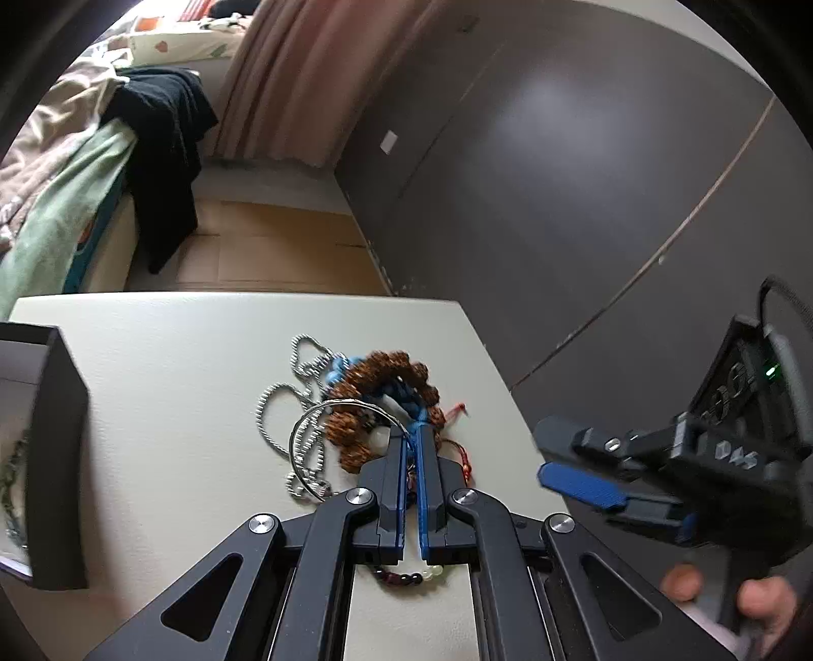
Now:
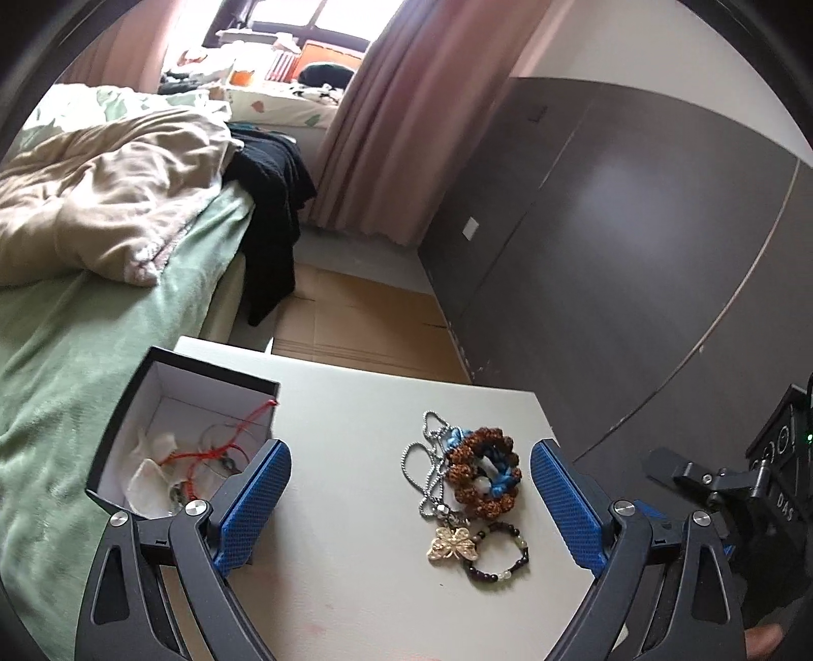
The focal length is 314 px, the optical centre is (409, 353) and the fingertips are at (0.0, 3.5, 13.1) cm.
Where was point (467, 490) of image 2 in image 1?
[353, 454]
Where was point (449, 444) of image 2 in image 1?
[328, 382]
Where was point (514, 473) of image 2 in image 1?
[433, 416]
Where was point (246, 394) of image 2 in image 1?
[33, 351]
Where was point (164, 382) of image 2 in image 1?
out of view
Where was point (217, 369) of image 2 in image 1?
[23, 329]
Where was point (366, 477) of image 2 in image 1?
[205, 444]
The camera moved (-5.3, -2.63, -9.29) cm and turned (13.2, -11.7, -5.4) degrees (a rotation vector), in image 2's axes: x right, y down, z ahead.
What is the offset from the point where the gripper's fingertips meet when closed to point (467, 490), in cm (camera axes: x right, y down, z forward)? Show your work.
Same point in image 1: (353, 454)
Lens distortion: too large to triangulate
Depth by eye ≈ 24.1 cm
Right of the camera ≈ 4.9 cm
Down from the camera ≈ 11.4 cm
From the fingertips = (right, down, depth) - fingertips = (4.9, 11.4, 24.1) - (0.0, 3.5, 13.1) = (4.9, 7.9, 11.0) cm
Would closing now pinch that exact spot? no
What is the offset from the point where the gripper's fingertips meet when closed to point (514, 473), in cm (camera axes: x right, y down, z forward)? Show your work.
Same point in image 1: (433, 416)
Lens distortion: too large to triangulate
Depth by eye ≈ 27.8 cm
Right of the camera ≈ 10.4 cm
Down from the camera ≈ 11.7 cm
From the fingertips = (right, down, depth) - fingertips = (10.4, 11.7, 27.8) - (0.0, 3.5, 13.1) = (10.4, 8.2, 14.7) cm
Would closing now pinch that exact spot? no
